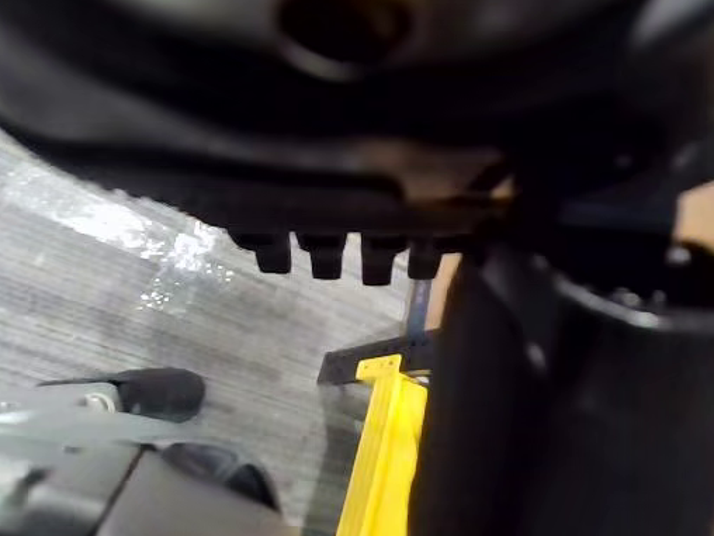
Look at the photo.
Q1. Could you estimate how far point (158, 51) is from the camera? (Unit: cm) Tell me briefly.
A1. Somewhere near 4.5 centimetres.

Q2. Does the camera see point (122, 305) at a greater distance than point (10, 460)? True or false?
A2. True

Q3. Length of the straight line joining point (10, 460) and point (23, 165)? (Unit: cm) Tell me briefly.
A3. Looks like 63.8 centimetres.

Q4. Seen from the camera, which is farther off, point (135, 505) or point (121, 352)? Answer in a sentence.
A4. That would be point (121, 352).

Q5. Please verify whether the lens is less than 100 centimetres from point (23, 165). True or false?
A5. True

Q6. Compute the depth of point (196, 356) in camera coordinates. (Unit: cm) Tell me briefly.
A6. 57.2 centimetres, roughly.

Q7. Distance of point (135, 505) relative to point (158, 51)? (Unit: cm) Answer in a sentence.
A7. The distance is about 6.6 centimetres.

